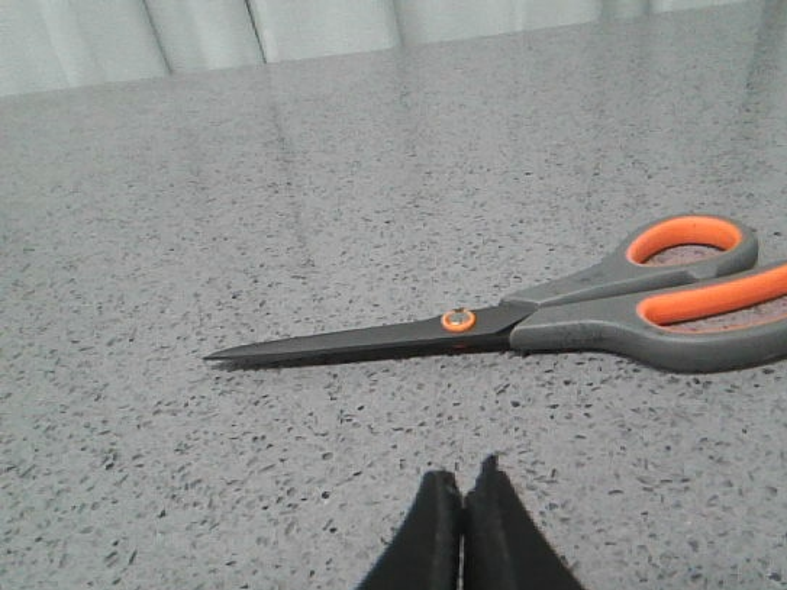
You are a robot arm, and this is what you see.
Tell me if the scissors at <580, 312> is further right than the fingers. Answer yes or no.
Answer:
Yes
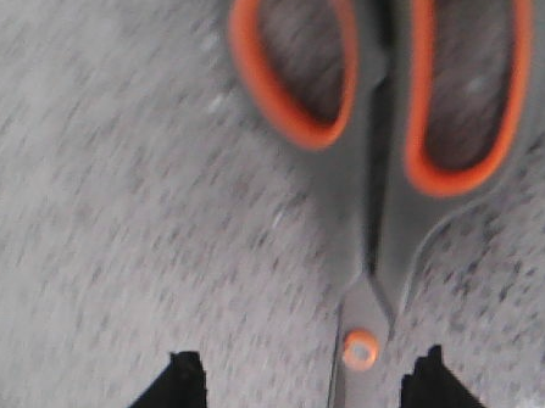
Tell me if the scissors at <385, 145> is further right than the fingers. Answer yes or no.
Answer:
Yes
